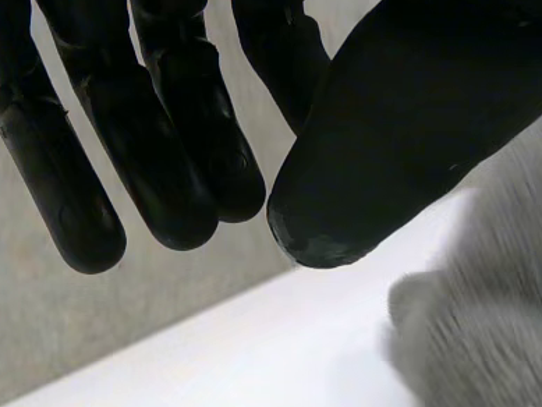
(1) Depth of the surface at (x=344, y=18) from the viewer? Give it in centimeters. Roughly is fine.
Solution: 76 centimeters
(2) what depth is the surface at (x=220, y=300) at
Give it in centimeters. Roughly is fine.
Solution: 72 centimeters
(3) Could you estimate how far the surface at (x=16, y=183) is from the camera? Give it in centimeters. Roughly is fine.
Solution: 63 centimeters
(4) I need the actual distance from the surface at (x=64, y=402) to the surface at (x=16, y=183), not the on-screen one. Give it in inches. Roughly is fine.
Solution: 10 inches
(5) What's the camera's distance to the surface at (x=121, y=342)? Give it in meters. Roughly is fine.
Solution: 0.68 meters
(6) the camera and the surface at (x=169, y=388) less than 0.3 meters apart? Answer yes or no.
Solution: No
